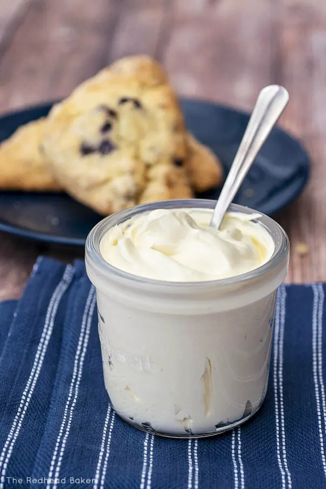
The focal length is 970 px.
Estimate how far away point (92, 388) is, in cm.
39.9
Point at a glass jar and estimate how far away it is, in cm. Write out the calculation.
Pixel: (185, 338)
Edge pixels: (171, 201), (195, 435)
Apparent size = sqrt((195 - 171)^2 + (435 - 201)^2) = 235 px
Physical size ≈ 8.7 cm
Distance from the camera = focal length * physical size / apparent size = 970 * 8.7 / 235 = 35.9 cm
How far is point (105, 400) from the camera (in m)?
0.392
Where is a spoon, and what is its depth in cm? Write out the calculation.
Pixel: (250, 144)
Edge pixels: (212, 227), (279, 86)
Apparent size = sqrt((279 - 212)^2 + (227 - 86)^2) = 156 px
Physical size ≈ 6.6 cm
Distance from the camera = focal length * physical size / apparent size = 970 * 6.6 / 156 = 41.0 cm
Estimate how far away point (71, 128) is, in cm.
55.5
